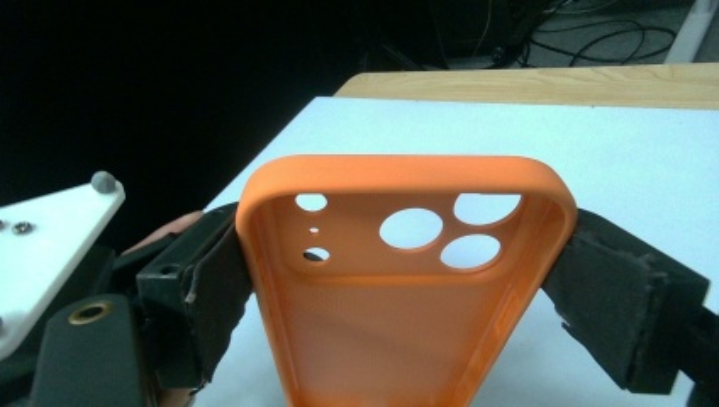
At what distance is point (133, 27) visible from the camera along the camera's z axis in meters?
0.845

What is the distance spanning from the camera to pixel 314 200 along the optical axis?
0.414m

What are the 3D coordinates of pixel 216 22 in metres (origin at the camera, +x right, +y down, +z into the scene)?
(-0.400, -0.506, 1.028)

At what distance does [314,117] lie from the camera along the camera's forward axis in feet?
1.802

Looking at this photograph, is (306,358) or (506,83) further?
(506,83)

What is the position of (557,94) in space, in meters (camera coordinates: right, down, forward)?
(0.219, -0.120, 0.404)

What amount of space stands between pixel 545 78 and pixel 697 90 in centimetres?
13.9

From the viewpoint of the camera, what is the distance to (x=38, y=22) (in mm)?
698

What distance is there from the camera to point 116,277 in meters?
0.154

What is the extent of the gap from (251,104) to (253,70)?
4.15 inches

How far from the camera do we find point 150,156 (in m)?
0.909

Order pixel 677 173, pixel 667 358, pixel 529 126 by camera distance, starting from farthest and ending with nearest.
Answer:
pixel 529 126, pixel 677 173, pixel 667 358

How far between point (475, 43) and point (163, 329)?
5.626 feet

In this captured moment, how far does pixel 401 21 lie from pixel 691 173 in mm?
1433

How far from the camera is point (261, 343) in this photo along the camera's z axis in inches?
12.27

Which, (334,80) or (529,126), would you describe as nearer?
(529,126)

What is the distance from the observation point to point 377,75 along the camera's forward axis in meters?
0.606

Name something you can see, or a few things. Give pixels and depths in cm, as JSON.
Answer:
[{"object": "orange phone case", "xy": [399, 287], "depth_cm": 9.8}]
